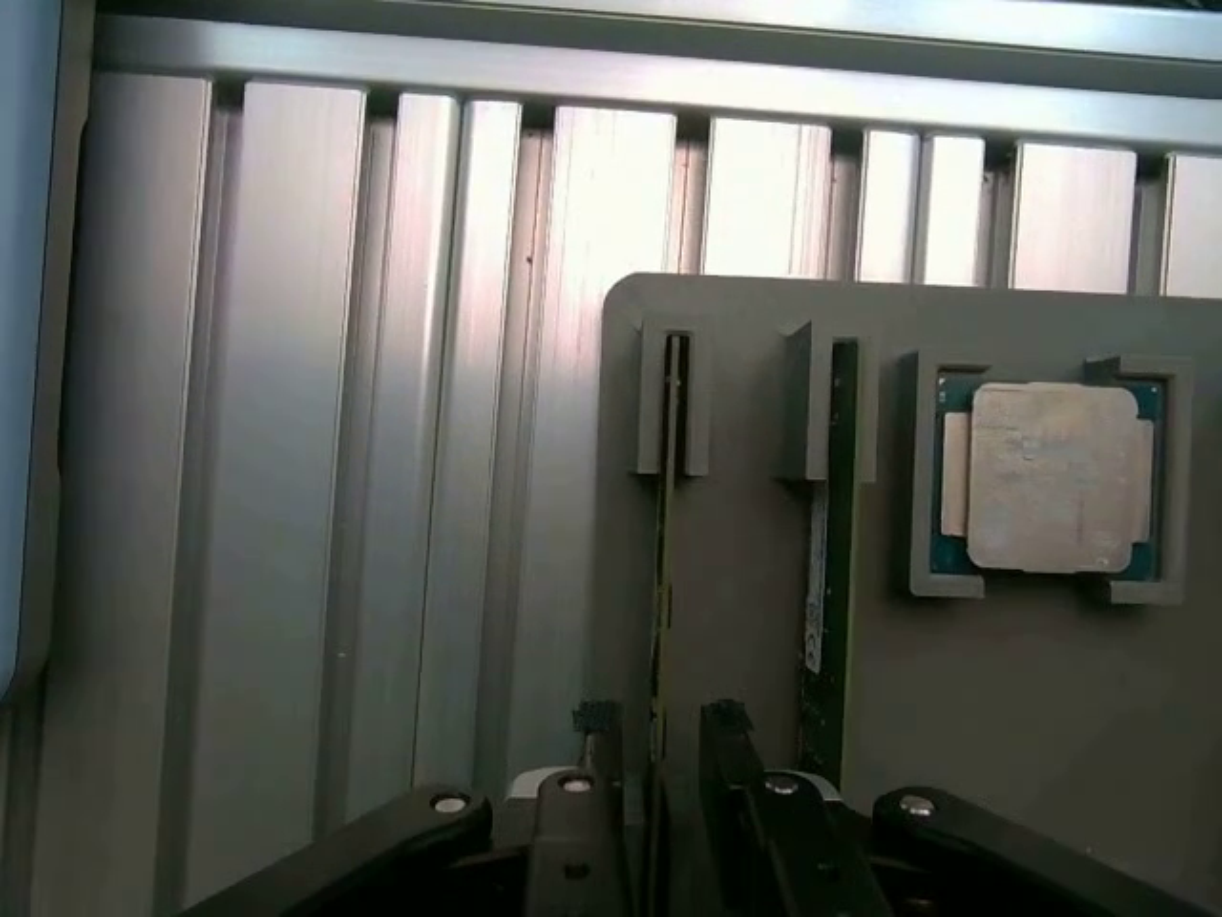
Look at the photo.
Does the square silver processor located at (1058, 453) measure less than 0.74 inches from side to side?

No.

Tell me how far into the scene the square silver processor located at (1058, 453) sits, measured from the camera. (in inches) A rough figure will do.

7 inches.

